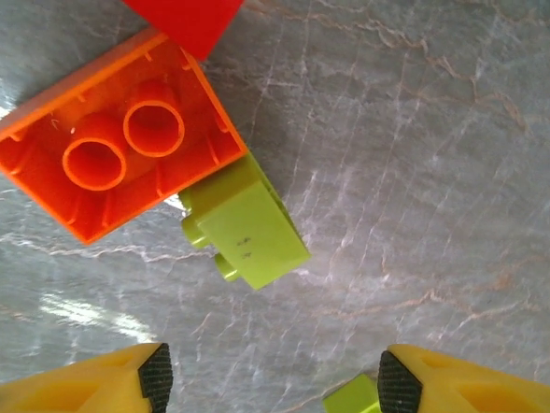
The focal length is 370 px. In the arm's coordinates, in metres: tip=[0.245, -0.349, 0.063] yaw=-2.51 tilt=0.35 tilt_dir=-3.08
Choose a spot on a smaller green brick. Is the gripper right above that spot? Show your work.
Smaller green brick: pixel (358, 411)
Going straight down, the gripper lands at: (232, 240)
Gap right in the picture ≈ 0.056 m
Gap up in the picture ≈ -0.124 m
Picture right, in the arm's axes = (cos(yaw), sin(yaw)) = (cos(-2.51), sin(-2.51)) = (-0.807, -0.590)
Picture up, in the arm's axes = (-sin(yaw), cos(yaw)) = (0.590, -0.807)
Move = gap right × picture right + gap up × picture up = 0.056 × (-0.807, -0.590) + (-0.124) × (0.590, -0.807) = (-0.118, 0.067) m
New position = tip + move = (0.245, -0.349) + (-0.118, 0.067) = (0.127, -0.282) m
Length of the move = √((-0.118)² + 0.067²) = 0.136 m
Lined up (within 0.02 m)? 0.136 ≥ 0.02, so no
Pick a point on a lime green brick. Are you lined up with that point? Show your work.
Lime green brick: pixel (247, 225)
Going straight down, the gripper lands at: (232, 240)
Gap right in the picture ≈ 0.000 m
Gap up in the picture ≈ 0.029 m
Picture right, in the arm's axes = (cos(yaw), sin(yaw)) = (cos(-2.51), sin(-2.51)) = (-0.807, -0.590)
Picture up, in the arm's axes = (-sin(yaw), cos(yaw)) = (0.590, -0.807)
Move = gap right × picture right + gap up × picture up = 0.000 × (-0.807, -0.590) + 0.029 × (0.590, -0.807) = (0.017, -0.023) m
New position = tip + move = (0.245, -0.349) + (0.017, -0.023) = (0.262, -0.372) m
Length of the move = √(0.017² + (-0.023)²) = 0.029 m
Lined up (within 0.02 m)? 0.029 ≥ 0.02, so no
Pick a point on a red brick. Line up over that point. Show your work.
Red brick: pixel (186, 19)
Going straight down, the gripper lands at: (232, 240)
Gap right in the picture ≈ -0.007 m
Gap up in the picture ≈ 0.075 m
Picture right, in the arm's axes = (cos(yaw), sin(yaw)) = (cos(-2.51), sin(-2.51)) = (-0.807, -0.590)
Picture up, in the arm's axes = (-sin(yaw), cos(yaw)) = (0.590, -0.807)
Move = gap right × picture right + gap up × picture up = -0.007 × (-0.807, -0.590) + 0.075 × (0.590, -0.807) = (0.050, -0.056) m
New position = tip + move = (0.245, -0.349) + (0.050, -0.056) = (0.295, -0.405) m
Length of the move = √(0.050² + (-0.056)²) = 0.075 m
Already lined up (within 0.02 m)? 0.075 ≥ 0.02, so no
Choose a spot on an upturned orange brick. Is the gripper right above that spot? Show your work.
Upturned orange brick: pixel (117, 144)
Going straight down, the gripper lands at: (232, 240)
Gap right in the picture ≈ -0.026 m
Gap up in the picture ≈ 0.050 m
Picture right, in the arm's axes = (cos(yaw), sin(yaw)) = (cos(-2.51), sin(-2.51)) = (-0.807, -0.590)
Picture up, in the arm's axes = (-sin(yaw), cos(yaw)) = (0.590, -0.807)
Move = gap right × picture right + gap up × picture up = -0.026 × (-0.807, -0.590) + 0.050 × (0.590, -0.807) = (0.050, -0.025) m
New position = tip + move = (0.245, -0.349) + (0.050, -0.025) = (0.295, -0.374) m
Length of the move = √(0.050² + (-0.025)²) = 0.056 m
Lined up (within 0.02 m)? 0.056 ≥ 0.02, so no
